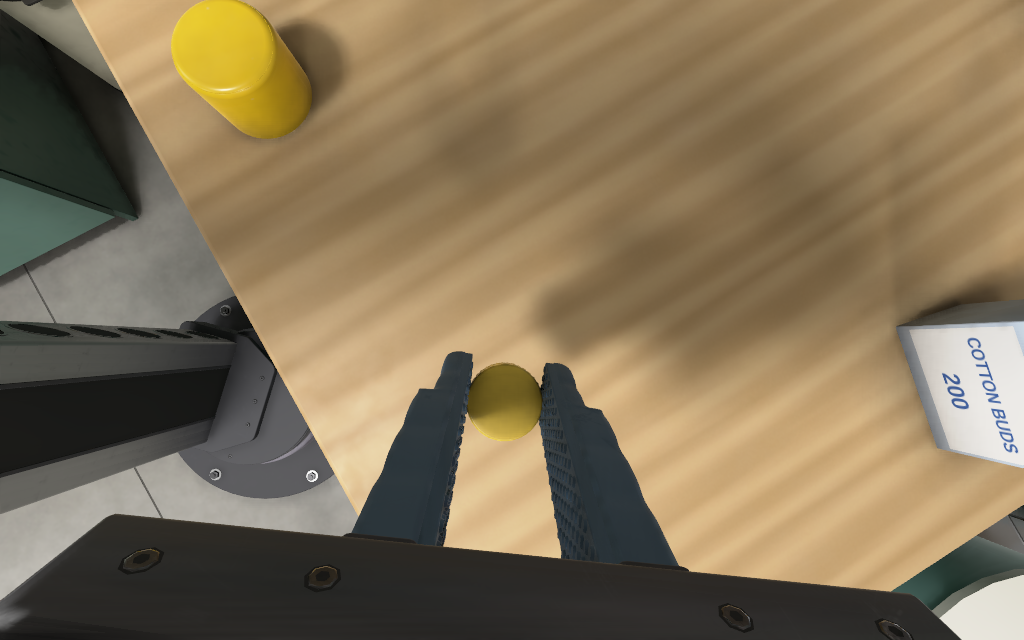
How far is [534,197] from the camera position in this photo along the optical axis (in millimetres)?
304

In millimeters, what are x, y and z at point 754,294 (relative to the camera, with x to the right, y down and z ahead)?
(160, -17, 308)

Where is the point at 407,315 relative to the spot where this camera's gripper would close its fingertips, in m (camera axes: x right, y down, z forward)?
(-0.063, -0.031, 0.089)

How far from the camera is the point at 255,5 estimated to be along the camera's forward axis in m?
0.30

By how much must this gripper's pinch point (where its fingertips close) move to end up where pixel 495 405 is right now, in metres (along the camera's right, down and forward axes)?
(-0.004, 0.007, -0.014)

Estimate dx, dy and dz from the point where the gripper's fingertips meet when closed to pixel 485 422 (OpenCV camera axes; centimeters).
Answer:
(-0.8, 1.4, -1.4)

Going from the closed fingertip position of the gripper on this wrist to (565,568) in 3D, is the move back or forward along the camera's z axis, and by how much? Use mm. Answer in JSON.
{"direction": "back", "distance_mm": 135}

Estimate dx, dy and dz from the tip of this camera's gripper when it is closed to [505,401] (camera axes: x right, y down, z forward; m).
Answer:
(0.000, 0.006, -0.014)

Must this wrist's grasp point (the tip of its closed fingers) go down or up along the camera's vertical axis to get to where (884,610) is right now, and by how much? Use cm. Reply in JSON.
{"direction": "down", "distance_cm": 1.7}

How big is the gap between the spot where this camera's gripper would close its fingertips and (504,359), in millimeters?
91

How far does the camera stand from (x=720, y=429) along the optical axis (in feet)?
0.99

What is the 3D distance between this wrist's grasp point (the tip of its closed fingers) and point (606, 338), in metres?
0.12

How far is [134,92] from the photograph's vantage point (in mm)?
294

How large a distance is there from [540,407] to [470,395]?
0.096 ft

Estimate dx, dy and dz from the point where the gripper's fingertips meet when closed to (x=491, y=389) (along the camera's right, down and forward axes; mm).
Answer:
(-6, 1, -14)

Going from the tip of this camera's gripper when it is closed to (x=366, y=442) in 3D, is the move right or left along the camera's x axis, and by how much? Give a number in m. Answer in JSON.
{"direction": "left", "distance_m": 0.088}

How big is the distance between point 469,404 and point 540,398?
0.03 m

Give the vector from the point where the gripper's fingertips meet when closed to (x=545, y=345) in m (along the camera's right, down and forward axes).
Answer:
(0.024, -0.011, 0.093)

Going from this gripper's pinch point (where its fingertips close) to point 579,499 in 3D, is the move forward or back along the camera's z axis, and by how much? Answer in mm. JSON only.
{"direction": "back", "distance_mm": 96}

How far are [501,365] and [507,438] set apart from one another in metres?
0.03
